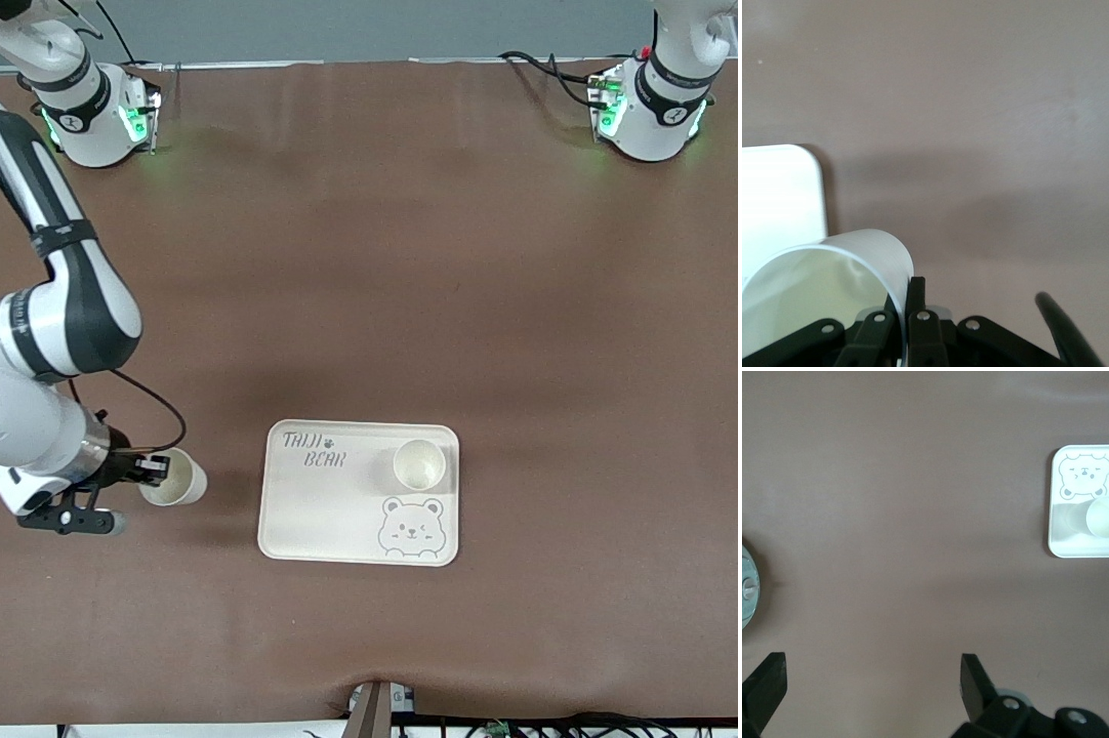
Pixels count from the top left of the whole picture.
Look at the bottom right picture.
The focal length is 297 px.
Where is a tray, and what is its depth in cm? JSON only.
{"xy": [1072, 544], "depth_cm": 59.9}
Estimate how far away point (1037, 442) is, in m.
0.584
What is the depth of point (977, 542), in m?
0.608
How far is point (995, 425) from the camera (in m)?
0.581
